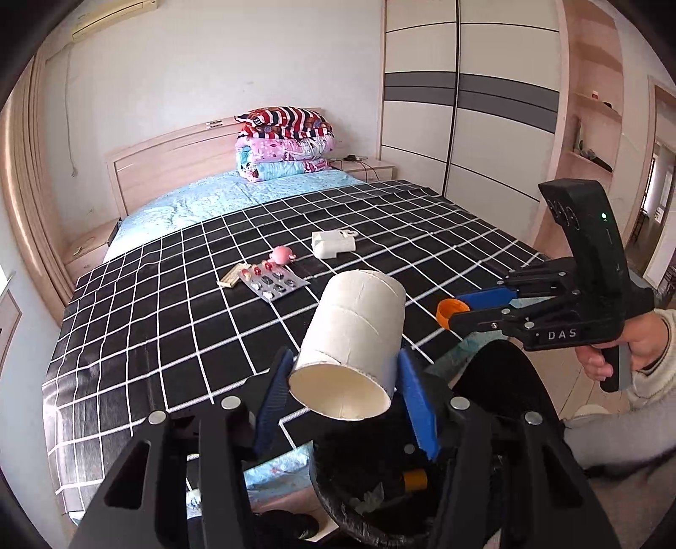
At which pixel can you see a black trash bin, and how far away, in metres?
[368,507], 0.302 metres

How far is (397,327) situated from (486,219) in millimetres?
1952

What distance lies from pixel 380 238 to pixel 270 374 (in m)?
0.350

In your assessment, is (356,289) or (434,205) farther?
(434,205)

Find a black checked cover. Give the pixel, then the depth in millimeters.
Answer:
(169, 304), 284 millimeters

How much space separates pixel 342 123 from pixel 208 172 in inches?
48.60

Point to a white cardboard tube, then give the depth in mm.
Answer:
[353, 349], 108 mm

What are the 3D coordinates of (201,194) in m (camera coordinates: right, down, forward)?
(-0.939, -0.617, 1.425)

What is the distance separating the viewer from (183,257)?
37.9 cm

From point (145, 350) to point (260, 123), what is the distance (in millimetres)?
1564

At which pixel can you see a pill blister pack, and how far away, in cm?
(275, 284), 31.2 cm

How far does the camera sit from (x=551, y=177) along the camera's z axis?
1100mm

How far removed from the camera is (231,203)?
1238 millimetres

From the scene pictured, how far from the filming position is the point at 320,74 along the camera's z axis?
1611 mm

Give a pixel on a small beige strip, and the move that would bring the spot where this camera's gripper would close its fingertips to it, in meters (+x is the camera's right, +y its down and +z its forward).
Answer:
(231,277), offset (-0.154, -0.051, 0.199)

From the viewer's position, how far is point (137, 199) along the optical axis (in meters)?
1.406

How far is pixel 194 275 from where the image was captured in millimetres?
336

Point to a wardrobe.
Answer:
(456, 106)

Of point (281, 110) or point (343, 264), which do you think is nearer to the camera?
point (343, 264)

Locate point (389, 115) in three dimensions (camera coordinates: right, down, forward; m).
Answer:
(0.423, -1.654, 2.042)

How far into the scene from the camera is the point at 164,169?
1.424m

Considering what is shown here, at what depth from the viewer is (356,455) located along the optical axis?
367 mm

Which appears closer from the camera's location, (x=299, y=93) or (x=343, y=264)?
(x=343, y=264)
